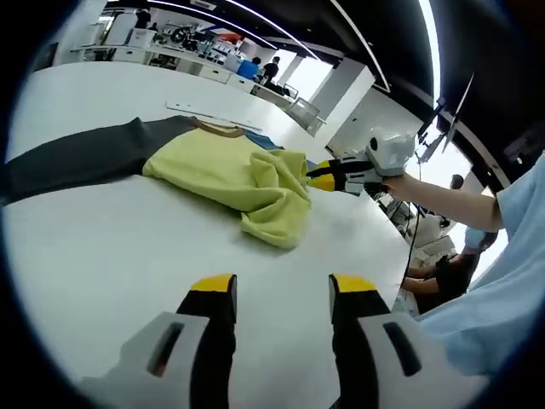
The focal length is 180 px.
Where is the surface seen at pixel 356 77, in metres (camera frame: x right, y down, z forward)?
(1.779, -2.885, 3.267)

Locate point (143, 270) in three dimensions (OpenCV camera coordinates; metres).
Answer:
(-0.111, 0.057, 0.104)

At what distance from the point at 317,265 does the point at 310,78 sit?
6.194m

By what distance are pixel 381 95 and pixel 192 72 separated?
4.781m

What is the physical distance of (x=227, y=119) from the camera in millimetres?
430

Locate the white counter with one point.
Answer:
(102, 256)

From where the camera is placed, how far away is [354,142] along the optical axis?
15.118 feet

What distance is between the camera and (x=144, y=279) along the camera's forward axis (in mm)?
100

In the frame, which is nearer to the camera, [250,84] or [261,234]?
[261,234]

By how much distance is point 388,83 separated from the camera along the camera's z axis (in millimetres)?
3385

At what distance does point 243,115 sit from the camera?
1.734 feet

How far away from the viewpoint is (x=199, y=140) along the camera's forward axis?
27.7 centimetres

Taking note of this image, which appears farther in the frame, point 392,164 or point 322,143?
point 322,143

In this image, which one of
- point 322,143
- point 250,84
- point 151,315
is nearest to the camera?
point 151,315

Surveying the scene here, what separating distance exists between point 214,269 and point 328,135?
475.1 centimetres

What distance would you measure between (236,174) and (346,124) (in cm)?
532.6

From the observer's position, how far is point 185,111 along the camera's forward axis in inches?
13.31

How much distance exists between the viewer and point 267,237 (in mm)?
196
